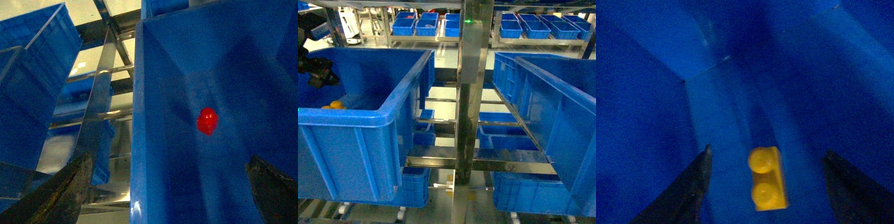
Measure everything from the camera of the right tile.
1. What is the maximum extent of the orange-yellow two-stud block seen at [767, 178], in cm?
6.5 cm
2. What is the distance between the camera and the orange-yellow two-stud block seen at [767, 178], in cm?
19.6 cm
